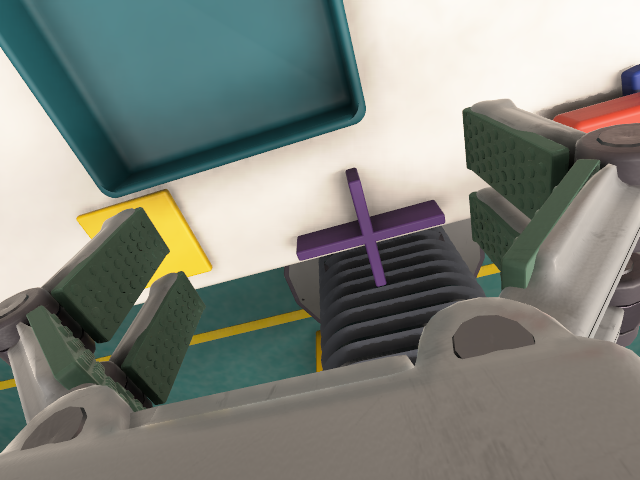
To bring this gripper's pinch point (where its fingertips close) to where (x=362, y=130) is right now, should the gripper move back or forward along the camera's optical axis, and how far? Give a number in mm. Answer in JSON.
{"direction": "forward", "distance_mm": 148}

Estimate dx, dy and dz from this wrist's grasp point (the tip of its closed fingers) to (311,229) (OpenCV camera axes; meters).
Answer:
(-0.006, -0.003, 0.195)

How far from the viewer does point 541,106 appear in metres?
0.270

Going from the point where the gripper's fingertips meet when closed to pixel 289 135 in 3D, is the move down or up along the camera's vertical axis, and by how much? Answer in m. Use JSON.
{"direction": "up", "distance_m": 0.065}

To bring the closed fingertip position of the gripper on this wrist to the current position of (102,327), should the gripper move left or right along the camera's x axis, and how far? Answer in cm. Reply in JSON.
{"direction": "left", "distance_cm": 5.7}

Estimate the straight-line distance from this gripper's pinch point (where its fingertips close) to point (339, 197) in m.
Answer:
0.182

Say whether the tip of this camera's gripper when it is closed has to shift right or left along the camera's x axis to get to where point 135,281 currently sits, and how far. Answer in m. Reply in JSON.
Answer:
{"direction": "left", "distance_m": 0.056}

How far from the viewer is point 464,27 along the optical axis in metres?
0.241

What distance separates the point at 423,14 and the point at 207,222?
9.33 inches

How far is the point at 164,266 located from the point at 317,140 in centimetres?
19.0

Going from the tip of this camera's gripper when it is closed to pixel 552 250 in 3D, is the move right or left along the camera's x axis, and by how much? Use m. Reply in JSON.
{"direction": "right", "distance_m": 0.035}

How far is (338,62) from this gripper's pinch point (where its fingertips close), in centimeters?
16.7

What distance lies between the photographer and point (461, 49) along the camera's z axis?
248 millimetres

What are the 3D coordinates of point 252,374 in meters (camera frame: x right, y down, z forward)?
(-0.326, 0.649, 1.669)

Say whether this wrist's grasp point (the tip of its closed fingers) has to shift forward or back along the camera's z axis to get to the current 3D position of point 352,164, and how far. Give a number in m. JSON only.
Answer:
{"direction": "forward", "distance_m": 0.163}

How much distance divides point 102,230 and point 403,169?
23.8cm

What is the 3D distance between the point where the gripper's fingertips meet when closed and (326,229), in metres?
0.192

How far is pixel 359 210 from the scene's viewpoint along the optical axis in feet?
0.923

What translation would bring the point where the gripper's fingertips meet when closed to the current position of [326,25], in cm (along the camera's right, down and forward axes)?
(0.7, -13.8, 10.5)

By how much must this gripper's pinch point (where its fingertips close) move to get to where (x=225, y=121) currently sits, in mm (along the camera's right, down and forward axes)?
(-70, -84, 136)
